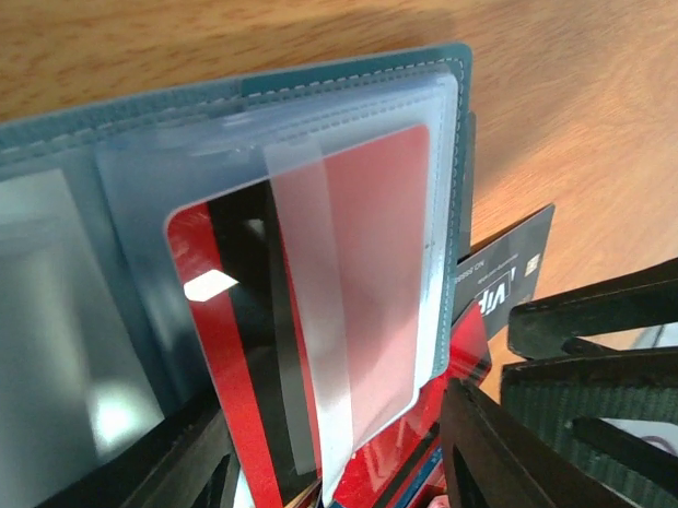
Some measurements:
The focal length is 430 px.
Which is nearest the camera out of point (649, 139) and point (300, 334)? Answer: It's point (300, 334).
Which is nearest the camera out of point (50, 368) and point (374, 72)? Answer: It's point (50, 368).
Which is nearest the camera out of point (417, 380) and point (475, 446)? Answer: It's point (475, 446).
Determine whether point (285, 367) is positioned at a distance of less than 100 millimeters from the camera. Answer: Yes
